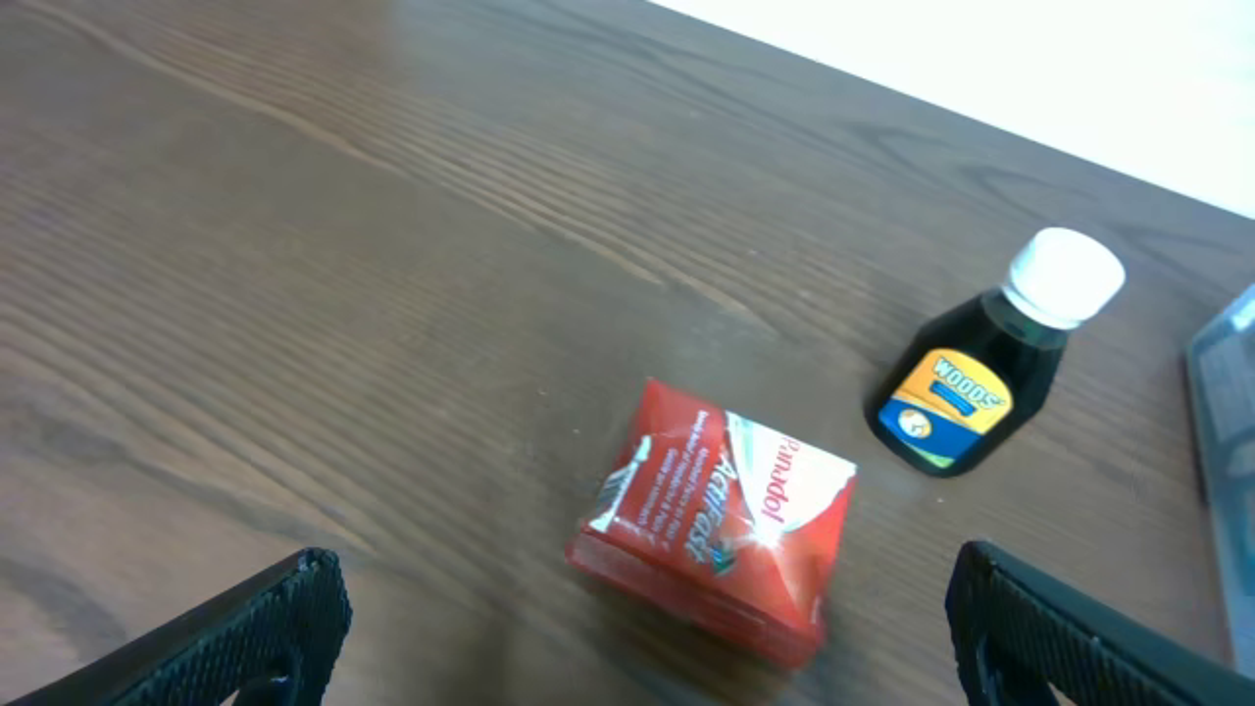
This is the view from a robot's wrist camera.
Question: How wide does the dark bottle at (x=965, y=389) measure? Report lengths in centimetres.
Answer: 4.5 centimetres.

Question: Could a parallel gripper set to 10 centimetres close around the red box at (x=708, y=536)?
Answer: Yes.

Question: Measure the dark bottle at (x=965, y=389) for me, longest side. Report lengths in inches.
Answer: 4.3 inches.

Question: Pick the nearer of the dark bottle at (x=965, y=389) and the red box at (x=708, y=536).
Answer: The red box.

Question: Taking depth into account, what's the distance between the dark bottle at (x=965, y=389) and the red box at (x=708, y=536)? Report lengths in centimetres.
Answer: 11.7 centimetres.

